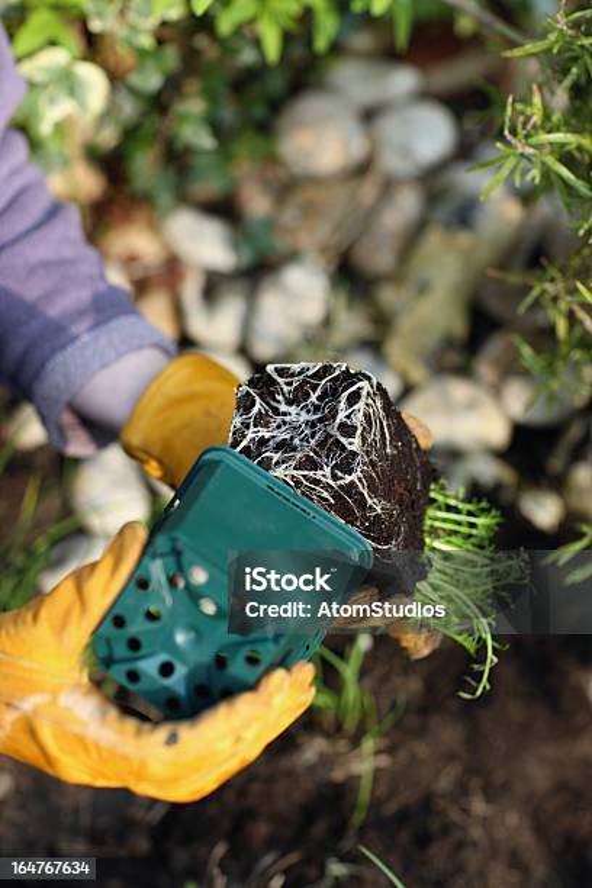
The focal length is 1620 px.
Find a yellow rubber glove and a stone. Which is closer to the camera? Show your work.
Yellow rubber glove: at (180, 417), depth ≈ 93.3 cm
Stone: at (460, 414), depth ≈ 123.4 cm
Comparison: 93.3 < 123.4
Answer: yellow rubber glove
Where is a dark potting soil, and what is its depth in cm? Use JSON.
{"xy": [337, 447], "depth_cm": 81.0}
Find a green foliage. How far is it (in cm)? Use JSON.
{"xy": [466, 576], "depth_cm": 92.2}
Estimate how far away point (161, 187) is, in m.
1.311
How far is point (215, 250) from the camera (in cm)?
133.0
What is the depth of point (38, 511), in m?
1.249
